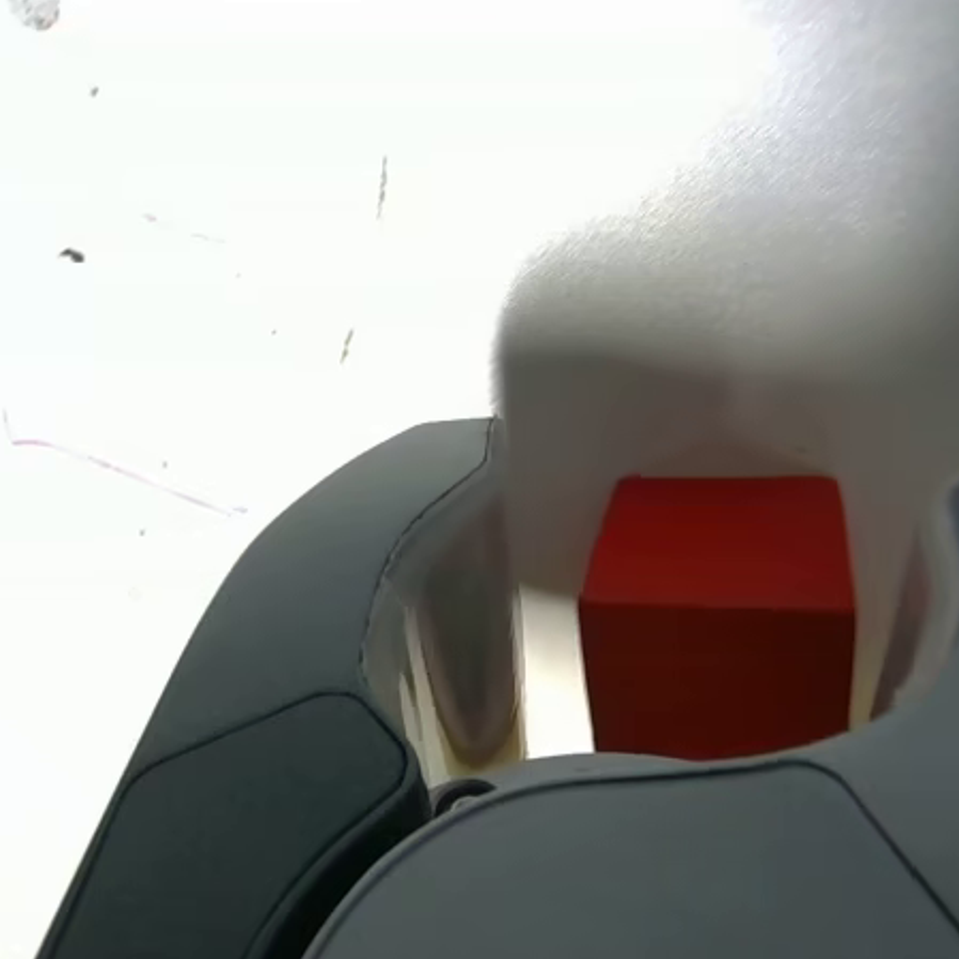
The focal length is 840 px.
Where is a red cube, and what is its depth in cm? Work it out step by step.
Location: (718, 652)
Edges: (579, 617), (853, 617)
Apparent span = 853 − 579 = 274 px
Actual span ≈ 3.9 cm
Distance = focal length × actual span ÷ apparent span = 840 × 3.9 ÷ 274 = 12.0 cm
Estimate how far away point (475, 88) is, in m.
0.132
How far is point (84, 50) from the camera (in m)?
0.146
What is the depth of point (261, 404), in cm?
17.4
